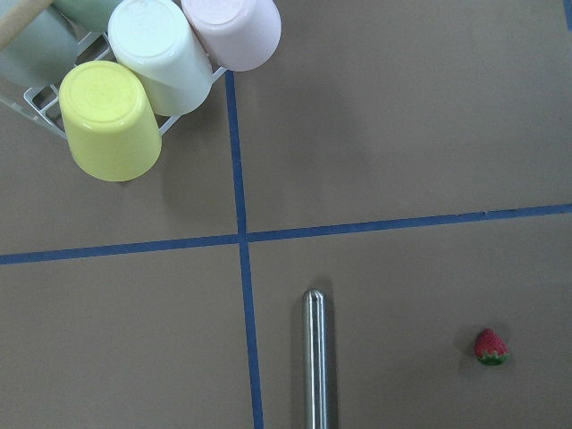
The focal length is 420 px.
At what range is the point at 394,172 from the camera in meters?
0.454

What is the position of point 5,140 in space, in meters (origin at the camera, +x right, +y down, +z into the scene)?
(-0.297, -0.081, 0.439)

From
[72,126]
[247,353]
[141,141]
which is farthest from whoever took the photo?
[247,353]

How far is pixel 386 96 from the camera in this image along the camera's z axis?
462 mm

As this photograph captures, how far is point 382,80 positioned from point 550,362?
1.165 ft

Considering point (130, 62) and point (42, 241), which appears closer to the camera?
point (130, 62)

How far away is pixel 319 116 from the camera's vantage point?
0.456 meters

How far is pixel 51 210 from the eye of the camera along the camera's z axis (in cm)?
43.4

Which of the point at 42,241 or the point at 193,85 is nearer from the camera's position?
the point at 193,85

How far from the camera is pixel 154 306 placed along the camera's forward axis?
429 mm

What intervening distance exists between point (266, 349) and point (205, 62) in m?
0.284

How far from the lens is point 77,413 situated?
0.416m

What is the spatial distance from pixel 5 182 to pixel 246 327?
0.294 metres

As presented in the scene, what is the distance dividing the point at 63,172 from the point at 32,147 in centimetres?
4.3

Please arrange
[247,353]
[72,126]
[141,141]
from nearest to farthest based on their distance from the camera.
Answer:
[72,126], [141,141], [247,353]

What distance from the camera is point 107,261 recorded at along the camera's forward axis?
431 millimetres

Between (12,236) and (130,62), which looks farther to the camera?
(12,236)

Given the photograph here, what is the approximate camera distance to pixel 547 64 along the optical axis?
0.475 meters

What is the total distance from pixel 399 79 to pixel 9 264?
1.510 feet

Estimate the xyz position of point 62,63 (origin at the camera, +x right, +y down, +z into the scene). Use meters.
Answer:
(-0.198, -0.135, 0.365)

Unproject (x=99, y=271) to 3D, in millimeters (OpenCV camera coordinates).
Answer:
(-193, 56, 430)

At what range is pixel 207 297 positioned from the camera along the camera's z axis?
1.419ft

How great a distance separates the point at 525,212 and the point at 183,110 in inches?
14.76
